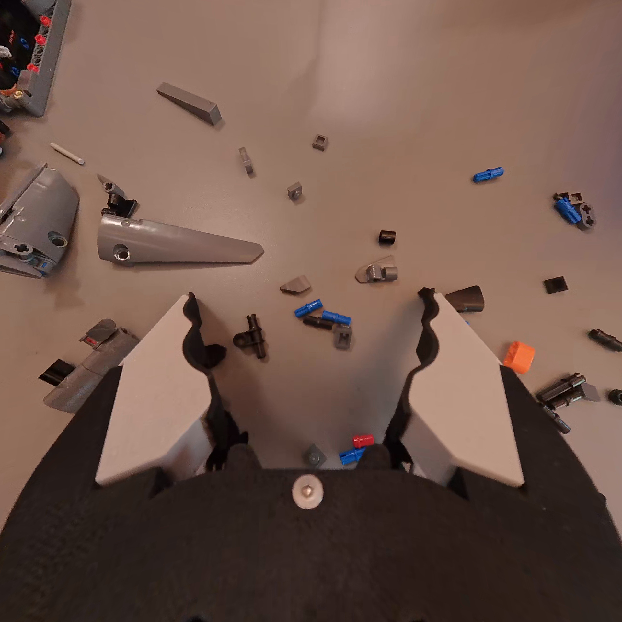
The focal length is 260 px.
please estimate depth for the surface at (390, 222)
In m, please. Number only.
0.155
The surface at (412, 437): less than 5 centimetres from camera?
no
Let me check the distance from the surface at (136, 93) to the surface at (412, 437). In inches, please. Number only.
10.0
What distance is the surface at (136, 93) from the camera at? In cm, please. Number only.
17.5
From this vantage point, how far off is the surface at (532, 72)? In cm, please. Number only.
17.3
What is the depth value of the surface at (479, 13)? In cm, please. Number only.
18.4
